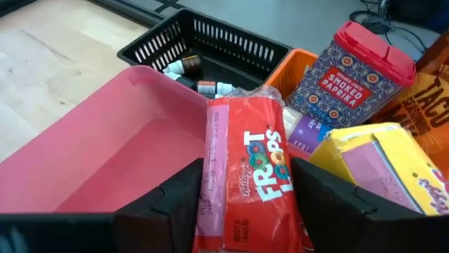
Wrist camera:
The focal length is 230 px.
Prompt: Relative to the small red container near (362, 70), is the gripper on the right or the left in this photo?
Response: Left

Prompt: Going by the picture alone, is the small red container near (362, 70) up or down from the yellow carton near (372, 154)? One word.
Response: Up

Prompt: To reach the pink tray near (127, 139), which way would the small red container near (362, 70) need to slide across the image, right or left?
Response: Left

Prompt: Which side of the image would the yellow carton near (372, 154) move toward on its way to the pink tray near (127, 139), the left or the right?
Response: Left

